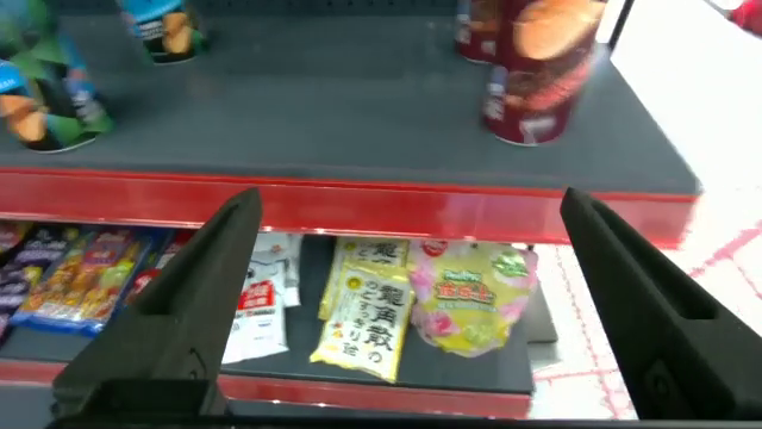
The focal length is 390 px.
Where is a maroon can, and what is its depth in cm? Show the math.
Position in the image: (545, 39)
Edges: (497, 61), (587, 78)
Size in the image = √((587 − 497)² + (78 − 61)²) = 92 px
Physical size ≈ 5.8 cm
Distance = focal length × physical size / size in the image = 390 × 5.8 / 92 = 24.6 cm
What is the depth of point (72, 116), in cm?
28.9
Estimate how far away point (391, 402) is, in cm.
59.9
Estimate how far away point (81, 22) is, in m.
0.51
